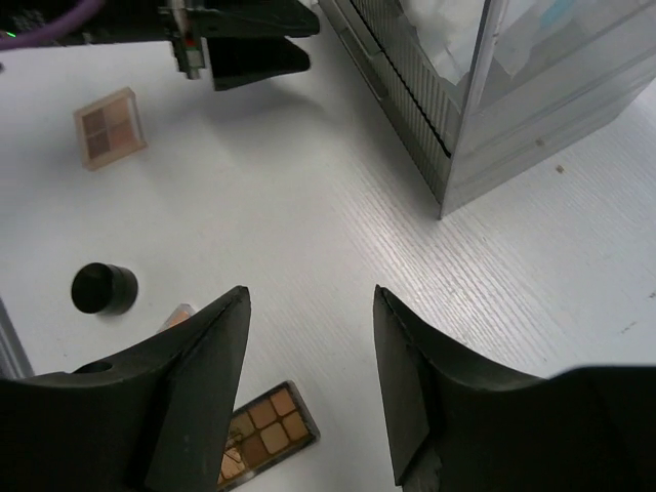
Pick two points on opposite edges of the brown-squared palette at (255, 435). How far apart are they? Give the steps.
Actual size ≈ 5.1 cm
Endpoints: (240, 408), (272, 465)
Size in the image = √((272 - 240)² + (465 - 408)²) = 65 px
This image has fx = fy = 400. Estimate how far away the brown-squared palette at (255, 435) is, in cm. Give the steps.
Distance from the camera = focal length · actual size / size in the image = 400 · 5.1 / 65 = 31.4 cm
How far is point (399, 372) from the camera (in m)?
0.099
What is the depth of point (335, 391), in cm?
31.9
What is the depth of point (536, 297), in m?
0.303
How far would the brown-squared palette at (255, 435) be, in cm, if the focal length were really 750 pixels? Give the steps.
Distance from the camera = focal length · actual size / size in the image = 750 · 5.1 / 65 = 58.8 cm
